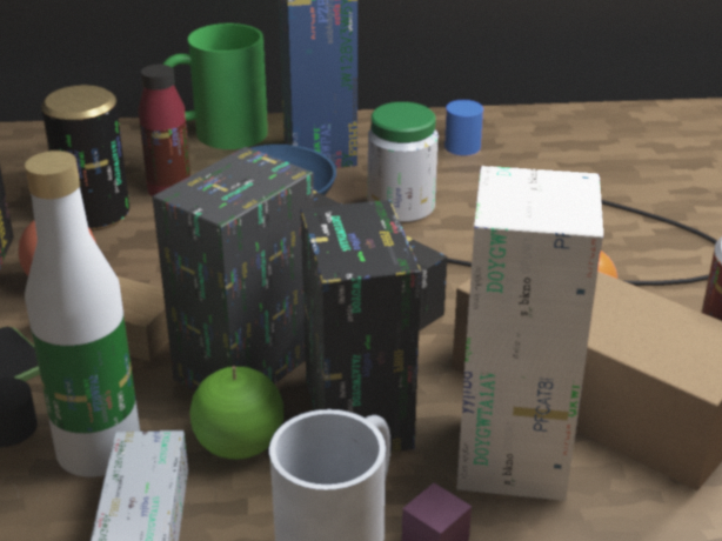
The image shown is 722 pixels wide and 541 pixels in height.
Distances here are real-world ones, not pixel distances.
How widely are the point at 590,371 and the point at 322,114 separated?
45.1 centimetres

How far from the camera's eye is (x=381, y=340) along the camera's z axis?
29.33 inches

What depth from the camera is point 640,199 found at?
3.628ft

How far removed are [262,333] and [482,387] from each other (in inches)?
7.43

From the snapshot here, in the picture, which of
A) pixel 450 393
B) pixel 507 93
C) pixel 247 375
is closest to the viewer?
pixel 247 375

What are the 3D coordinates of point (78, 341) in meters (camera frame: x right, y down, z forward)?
(-0.181, 0.046, 0.718)

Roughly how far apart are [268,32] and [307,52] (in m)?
0.300

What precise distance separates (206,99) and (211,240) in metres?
0.441

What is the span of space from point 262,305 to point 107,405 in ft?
0.439

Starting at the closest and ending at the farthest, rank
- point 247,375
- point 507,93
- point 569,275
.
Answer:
point 569,275, point 247,375, point 507,93

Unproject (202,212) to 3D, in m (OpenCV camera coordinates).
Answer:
(-0.107, -0.040, 0.762)

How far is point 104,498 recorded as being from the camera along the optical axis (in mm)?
713

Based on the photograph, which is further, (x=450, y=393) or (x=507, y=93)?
(x=507, y=93)

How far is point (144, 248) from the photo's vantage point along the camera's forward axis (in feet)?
3.377

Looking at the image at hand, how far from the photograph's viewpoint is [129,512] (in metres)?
0.702

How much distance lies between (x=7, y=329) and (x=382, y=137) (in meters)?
0.367

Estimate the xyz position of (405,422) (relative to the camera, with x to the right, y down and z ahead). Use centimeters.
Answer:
(3.1, 10.7, 78.9)

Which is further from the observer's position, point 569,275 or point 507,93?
point 507,93

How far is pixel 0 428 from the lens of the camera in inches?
31.40

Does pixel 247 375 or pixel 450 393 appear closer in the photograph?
pixel 247 375

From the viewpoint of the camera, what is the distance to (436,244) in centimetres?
103.6

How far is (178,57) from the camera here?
1.160 m

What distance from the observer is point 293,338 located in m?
0.864
